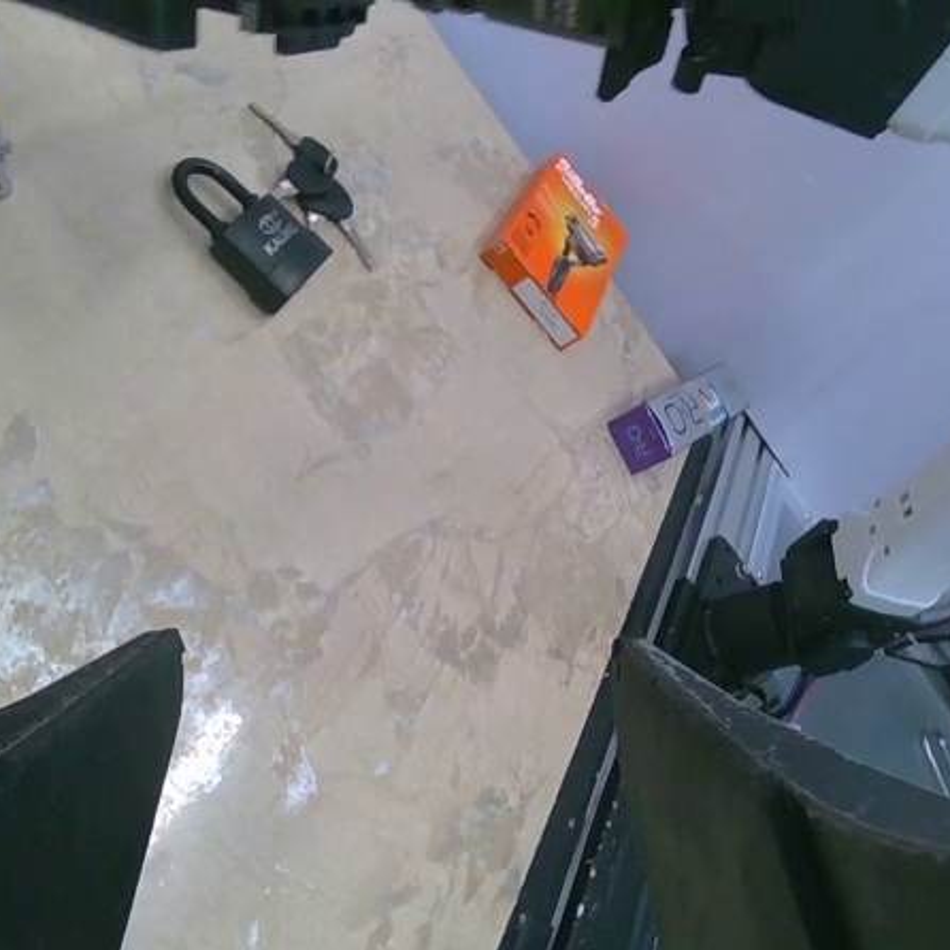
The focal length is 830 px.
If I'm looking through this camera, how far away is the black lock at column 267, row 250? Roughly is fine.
That's 0.43 m.

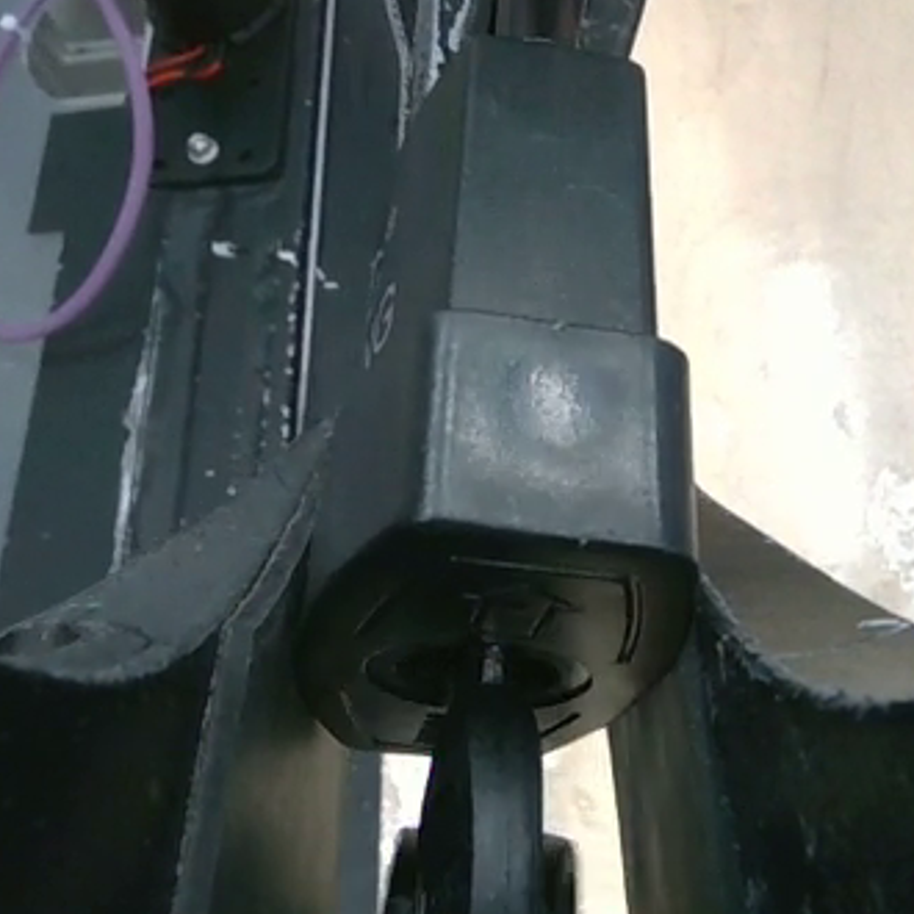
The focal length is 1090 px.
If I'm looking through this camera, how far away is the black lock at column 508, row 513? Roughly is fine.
That's 0.08 m.

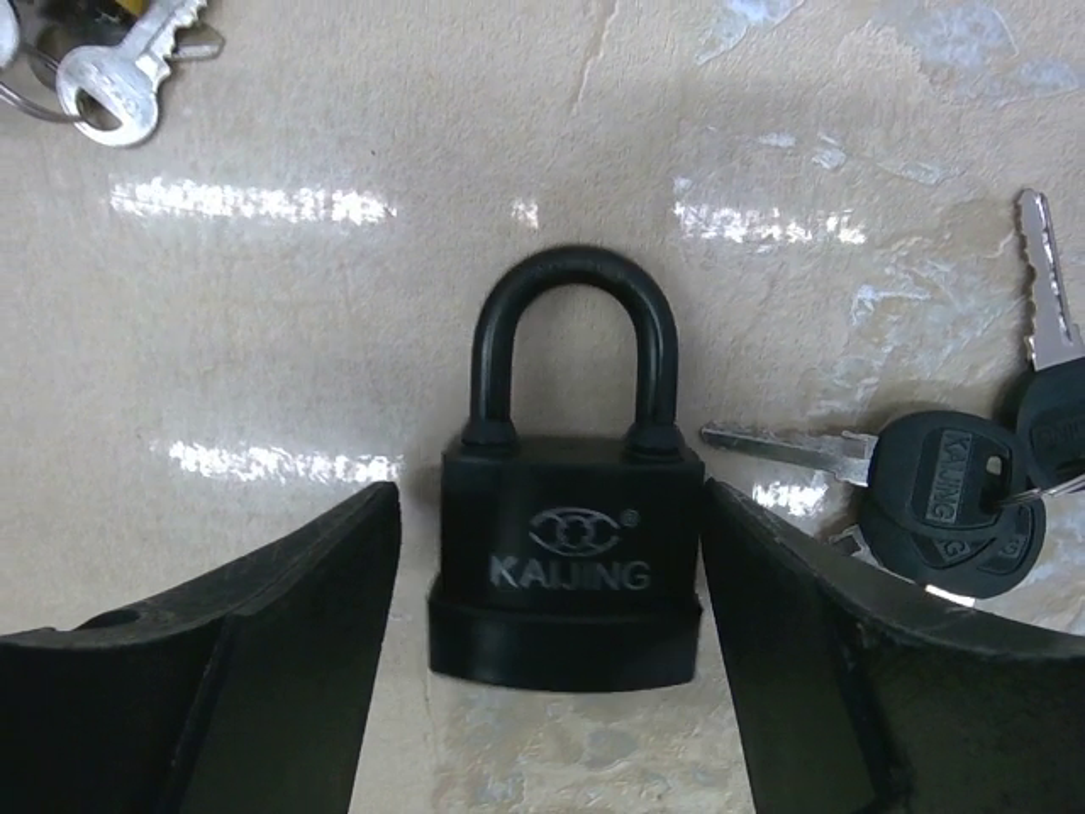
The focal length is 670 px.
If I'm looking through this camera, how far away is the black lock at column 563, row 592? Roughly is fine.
That's 0.13 m.

